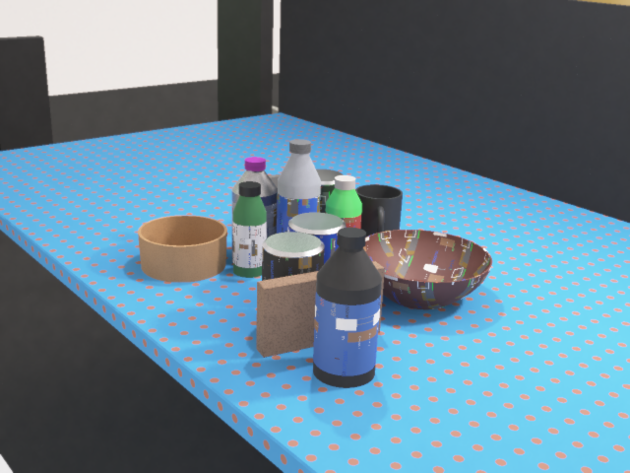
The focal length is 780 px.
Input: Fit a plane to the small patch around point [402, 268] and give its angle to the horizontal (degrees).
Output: 41
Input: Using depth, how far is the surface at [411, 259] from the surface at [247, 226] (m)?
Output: 0.241
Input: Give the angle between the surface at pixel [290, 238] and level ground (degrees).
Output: 0
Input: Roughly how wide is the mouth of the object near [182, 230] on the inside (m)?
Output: 0.117
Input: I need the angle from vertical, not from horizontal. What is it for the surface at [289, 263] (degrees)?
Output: 0
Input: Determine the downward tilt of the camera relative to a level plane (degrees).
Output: 21
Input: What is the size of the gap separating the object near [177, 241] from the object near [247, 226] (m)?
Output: 0.011
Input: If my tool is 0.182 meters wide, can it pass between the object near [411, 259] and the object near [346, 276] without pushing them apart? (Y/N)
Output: N
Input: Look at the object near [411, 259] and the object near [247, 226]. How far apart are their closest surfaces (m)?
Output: 0.129
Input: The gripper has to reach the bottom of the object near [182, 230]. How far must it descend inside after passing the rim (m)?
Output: 0.052
